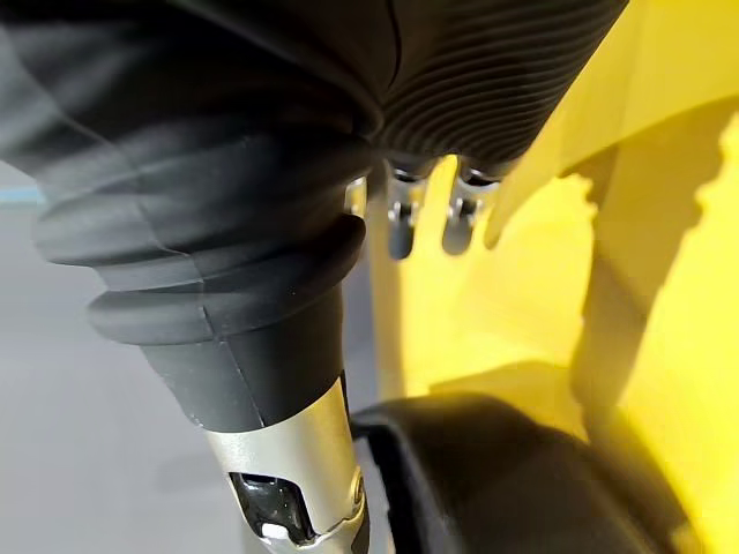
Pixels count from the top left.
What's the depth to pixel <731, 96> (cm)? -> Roughly 10.8 centimeters
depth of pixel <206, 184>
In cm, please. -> Roughly 5.1 centimeters
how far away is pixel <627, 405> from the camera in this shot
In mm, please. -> Roughly 153 millimeters
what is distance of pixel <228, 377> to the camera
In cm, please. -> Roughly 7.5 centimeters
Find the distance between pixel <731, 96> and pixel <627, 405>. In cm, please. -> Roughly 12.1 centimeters
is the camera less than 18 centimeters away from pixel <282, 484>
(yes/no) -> Yes
